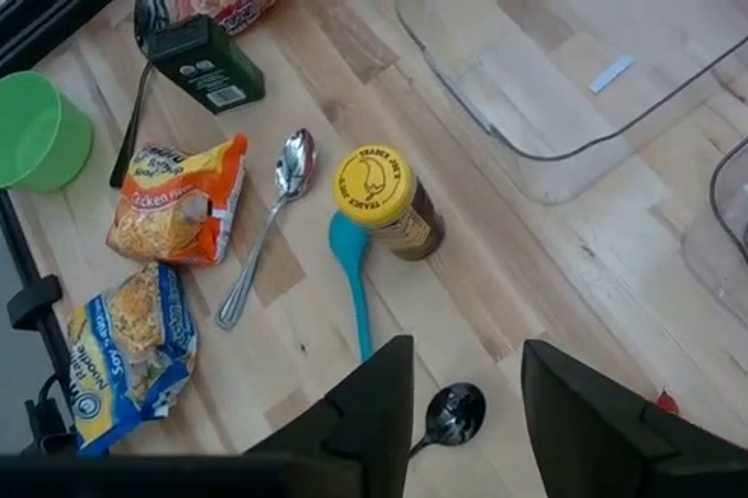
In a straight line, how far is the jar at pixel (385, 203) from the fingertips?
[A] 140.5 centimeters
[B] 37.1 centimeters
[C] 19.1 centimeters
[D] 72.2 centimeters
[C] 19.1 centimeters
Please say distance from gripper finger tip until the teal spoon.
[A] 65.2 centimeters
[B] 30.3 centimeters
[B] 30.3 centimeters
